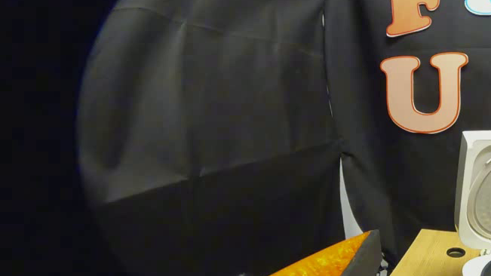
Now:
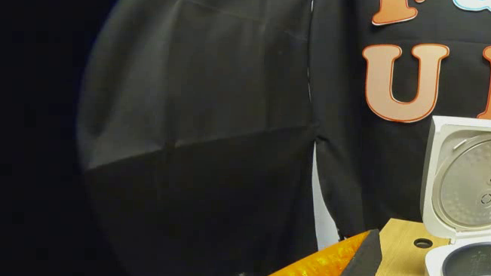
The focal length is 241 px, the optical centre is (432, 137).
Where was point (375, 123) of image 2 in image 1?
[400, 136]
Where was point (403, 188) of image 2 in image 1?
[431, 197]
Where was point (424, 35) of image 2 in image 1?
[440, 43]
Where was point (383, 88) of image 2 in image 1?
[405, 100]
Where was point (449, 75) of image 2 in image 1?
[470, 83]
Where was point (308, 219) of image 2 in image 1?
[338, 235]
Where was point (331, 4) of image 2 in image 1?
[342, 18]
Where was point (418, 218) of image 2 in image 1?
[450, 228]
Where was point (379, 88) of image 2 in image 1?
[401, 101]
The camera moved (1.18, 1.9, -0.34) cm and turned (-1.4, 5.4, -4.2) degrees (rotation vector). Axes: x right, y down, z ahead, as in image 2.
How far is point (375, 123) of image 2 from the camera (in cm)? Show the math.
In image 1: (400, 136)
Lens distortion: small
Without the rotation = (400, 136) rotated by (1.4, -5.4, 4.2) degrees = (377, 127)
Disparity in y = 127 - 123 = 4 px, too small to triangulate
Estimated depth ≈ 89.5 cm
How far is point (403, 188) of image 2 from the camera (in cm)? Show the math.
In image 1: (431, 197)
Lens distortion: too large to triangulate
Estimated depth ≈ 90.8 cm
